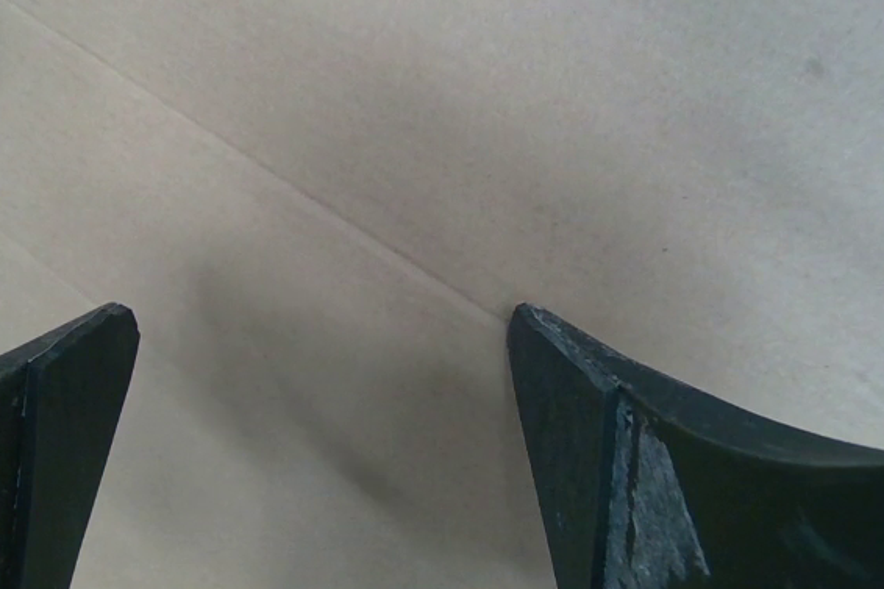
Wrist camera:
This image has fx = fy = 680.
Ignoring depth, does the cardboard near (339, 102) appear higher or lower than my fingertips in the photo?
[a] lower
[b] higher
[b]
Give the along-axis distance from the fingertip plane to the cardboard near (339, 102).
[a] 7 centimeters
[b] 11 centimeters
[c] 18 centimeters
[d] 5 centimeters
[d]
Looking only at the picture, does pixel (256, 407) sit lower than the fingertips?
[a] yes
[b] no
[a]
